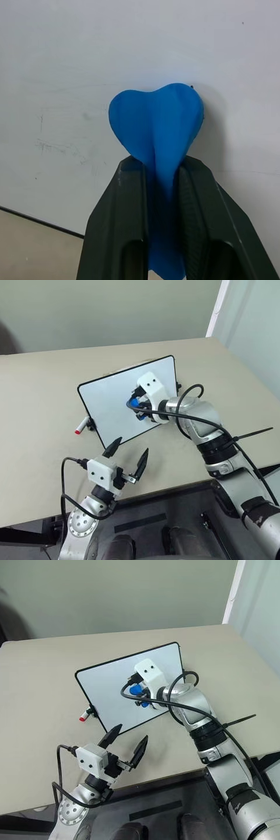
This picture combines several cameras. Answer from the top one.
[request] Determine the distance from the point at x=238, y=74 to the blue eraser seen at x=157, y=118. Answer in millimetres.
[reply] 34
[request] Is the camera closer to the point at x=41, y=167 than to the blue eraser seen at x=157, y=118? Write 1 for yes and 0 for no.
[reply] 0
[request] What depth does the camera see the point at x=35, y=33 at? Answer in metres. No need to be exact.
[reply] 0.10
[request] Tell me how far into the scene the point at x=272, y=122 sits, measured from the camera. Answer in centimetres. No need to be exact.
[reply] 10
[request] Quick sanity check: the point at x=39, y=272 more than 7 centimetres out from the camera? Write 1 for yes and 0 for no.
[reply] 1
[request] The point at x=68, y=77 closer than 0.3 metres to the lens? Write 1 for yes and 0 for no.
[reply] 1
